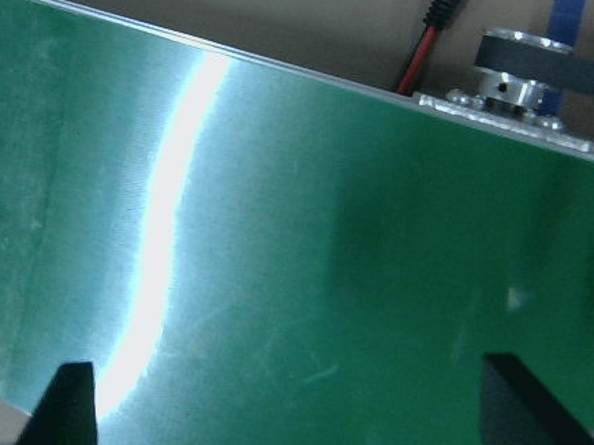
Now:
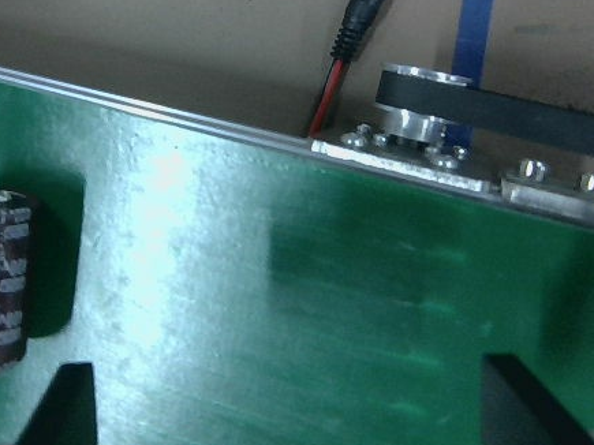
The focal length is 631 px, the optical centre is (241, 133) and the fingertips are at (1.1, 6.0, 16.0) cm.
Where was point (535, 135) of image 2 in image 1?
out of view
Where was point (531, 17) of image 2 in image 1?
out of view
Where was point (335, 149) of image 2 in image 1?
[443, 105]
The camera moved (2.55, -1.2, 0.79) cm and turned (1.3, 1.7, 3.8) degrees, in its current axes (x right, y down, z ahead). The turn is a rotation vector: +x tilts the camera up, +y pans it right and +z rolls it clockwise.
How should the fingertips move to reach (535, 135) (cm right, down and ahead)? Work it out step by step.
In image 1: out of view, so can't triangulate
Estimated depth ≈ 16.9 cm
Right of the camera = (x - centre x) × depth / focal length = (535 - 241) × 16.9 / 631 = 7.9 cm
Down from the camera = (y - centre y) × depth / focal length = (135 - 133) × 16.9 / 631 = 0.1 cm
Offset = (right, down, depth) - fingertips = (7.9, 0.1, 16.9) - (1.1, 6.0, 16.0) = (6.8, -5.9, 0.9) cm
Would the fingertips close on that exact spot? no
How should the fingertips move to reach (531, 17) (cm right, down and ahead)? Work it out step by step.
In image 1: out of view, so can't triangulate
Estimated depth ≈ 21.6 cm
Right of the camera = (x - centre x) × depth / focal length = (531 - 241) × 21.6 / 631 = 9.9 cm
Down from the camera = (y - centre y) × depth / focal length = (17 - 133) × 21.6 / 631 = -4.0 cm
Offset = (right, down, depth) - fingertips = (9.9, -4.0, 21.6) - (1.1, 6.0, 16.0) = (8.8, -10.0, 5.6) cm
Would the fingertips close on that exact spot? no
